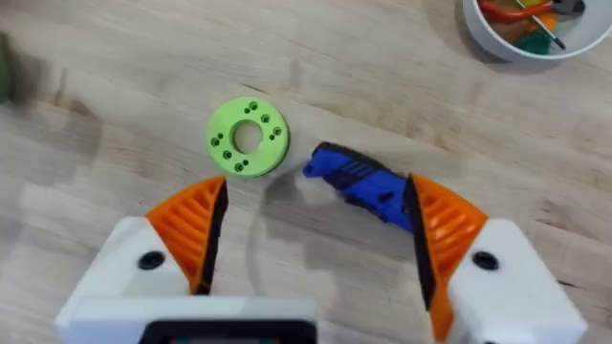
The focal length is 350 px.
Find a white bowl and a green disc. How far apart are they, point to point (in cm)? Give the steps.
White bowl: pixel (583, 32), depth ≈ 35.8 cm
Green disc: pixel (245, 109), depth ≈ 38.5 cm
Difference in the image plane ≈ 36.0 cm
Depth difference = 38.5 - 35.8 = 2.7 cm
Distance = √(difference in the image plane² + depth difference²) = √(36.0² + 2.7²) = 36.1 cm
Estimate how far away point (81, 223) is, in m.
0.40
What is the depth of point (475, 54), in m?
0.41
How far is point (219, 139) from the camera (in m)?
0.39
